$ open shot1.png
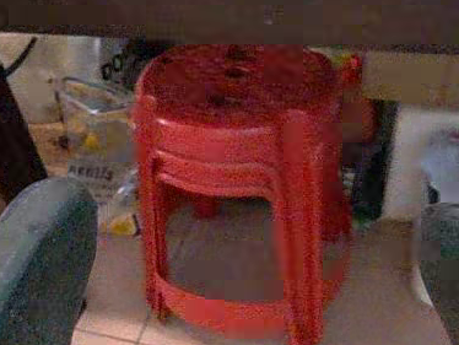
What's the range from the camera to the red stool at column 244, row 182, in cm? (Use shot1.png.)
About 65.2 centimeters from the camera.

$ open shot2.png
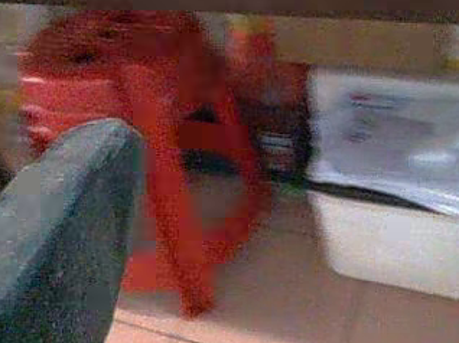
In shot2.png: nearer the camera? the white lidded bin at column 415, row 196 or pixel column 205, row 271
The white lidded bin at column 415, row 196 is the nearer one.

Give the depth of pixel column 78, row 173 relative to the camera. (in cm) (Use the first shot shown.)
The depth is 103.6 centimeters.

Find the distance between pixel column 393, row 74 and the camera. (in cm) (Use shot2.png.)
Pixel column 393, row 74 sits about 98.4 centimeters away.

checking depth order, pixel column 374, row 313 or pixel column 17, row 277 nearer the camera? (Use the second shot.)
That's pixel column 17, row 277.

